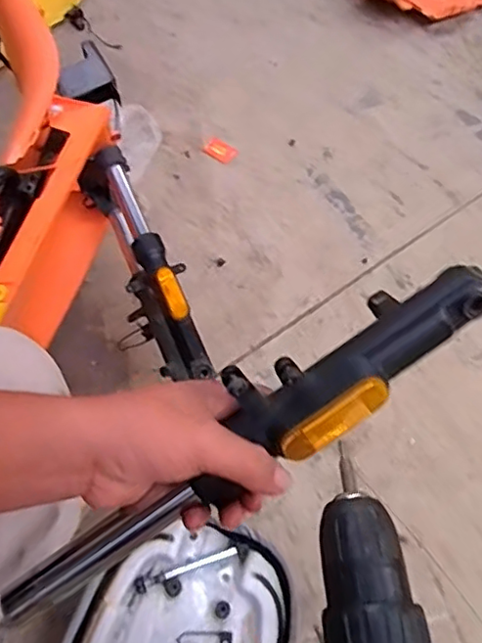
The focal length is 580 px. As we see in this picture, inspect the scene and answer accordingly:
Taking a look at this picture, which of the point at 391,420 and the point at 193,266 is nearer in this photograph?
the point at 391,420

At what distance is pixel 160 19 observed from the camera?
1.396m

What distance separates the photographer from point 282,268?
1.044m

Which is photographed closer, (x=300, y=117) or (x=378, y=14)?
(x=300, y=117)

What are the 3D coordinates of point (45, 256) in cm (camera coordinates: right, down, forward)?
(-28.4, -9.5, 82.0)

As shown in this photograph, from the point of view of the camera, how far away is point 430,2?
1.392 metres

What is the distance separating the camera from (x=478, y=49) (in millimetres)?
1348

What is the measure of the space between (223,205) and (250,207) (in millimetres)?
54

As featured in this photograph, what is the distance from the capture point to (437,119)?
1.242 m

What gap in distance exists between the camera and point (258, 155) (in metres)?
1.176

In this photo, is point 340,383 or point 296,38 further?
point 296,38

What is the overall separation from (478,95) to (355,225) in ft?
1.596

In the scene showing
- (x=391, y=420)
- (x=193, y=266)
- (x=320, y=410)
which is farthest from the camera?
(x=193, y=266)

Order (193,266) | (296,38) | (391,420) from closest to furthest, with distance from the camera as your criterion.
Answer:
(391,420) < (193,266) < (296,38)

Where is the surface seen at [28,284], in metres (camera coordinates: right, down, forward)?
(-0.297, -0.054, 0.796)

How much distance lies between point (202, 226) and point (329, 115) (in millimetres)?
405

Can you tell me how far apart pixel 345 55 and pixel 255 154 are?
0.373 meters

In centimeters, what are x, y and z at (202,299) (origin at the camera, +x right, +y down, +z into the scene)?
(-6.8, -4.2, 101.6)

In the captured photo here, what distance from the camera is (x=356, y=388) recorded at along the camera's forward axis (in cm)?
35.0

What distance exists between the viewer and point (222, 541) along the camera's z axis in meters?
0.834

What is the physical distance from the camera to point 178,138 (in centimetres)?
115.9

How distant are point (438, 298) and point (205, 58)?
3.792 ft

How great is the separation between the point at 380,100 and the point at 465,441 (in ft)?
2.420
